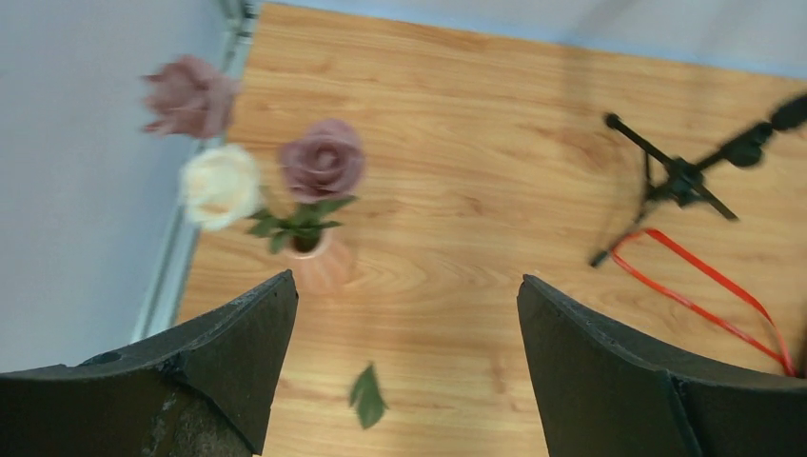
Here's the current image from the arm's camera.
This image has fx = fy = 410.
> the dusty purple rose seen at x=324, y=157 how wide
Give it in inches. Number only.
1.8
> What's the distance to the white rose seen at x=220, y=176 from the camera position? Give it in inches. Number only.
8.7
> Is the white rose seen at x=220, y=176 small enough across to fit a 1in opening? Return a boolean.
False
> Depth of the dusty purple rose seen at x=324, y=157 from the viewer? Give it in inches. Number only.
9.0
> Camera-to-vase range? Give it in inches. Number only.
12.8
